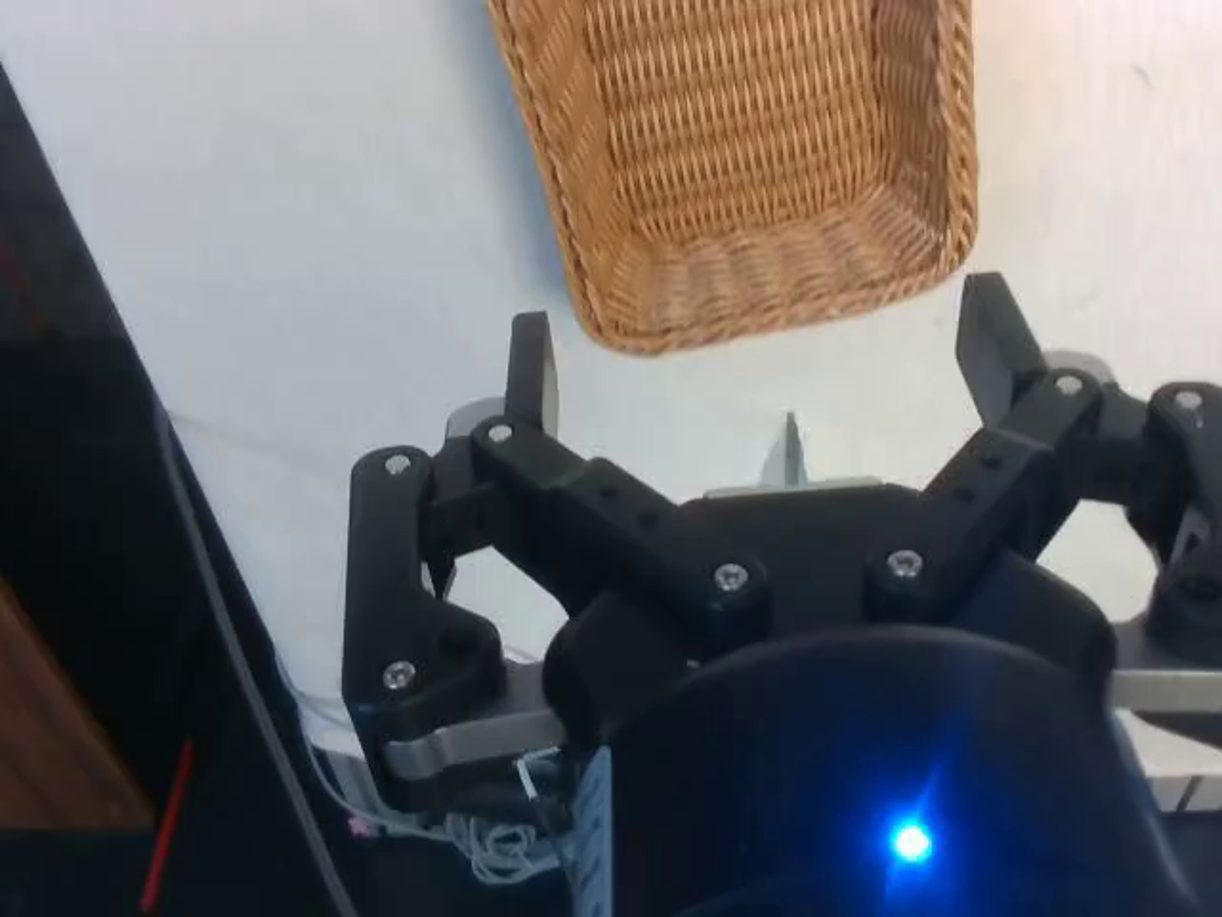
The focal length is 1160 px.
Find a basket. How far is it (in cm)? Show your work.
Pixel: (757, 163)
Edges: (545, 176), (974, 176)
Size in the image = 974 − 545 = 429 px
True size ≈ 19.3 cm
Distance from the camera = focal length × true size ÷ size in the image = 1160 × 19.3 ÷ 429 = 52.2 cm
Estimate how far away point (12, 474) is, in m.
1.531
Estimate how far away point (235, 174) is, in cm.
59.4
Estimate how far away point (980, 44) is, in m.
0.541
